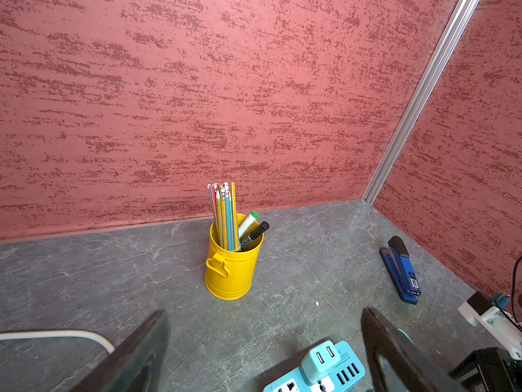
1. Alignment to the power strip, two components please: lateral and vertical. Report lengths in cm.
right 12.2 centimeters and down 27.3 centimeters
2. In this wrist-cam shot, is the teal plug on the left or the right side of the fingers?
right
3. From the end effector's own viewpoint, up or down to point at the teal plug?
down
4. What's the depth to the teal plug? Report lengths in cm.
28.5 centimeters
